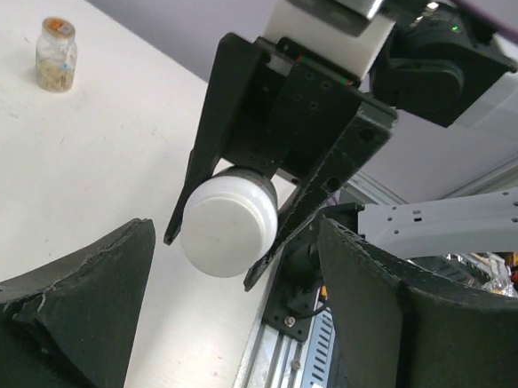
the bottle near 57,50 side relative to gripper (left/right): left
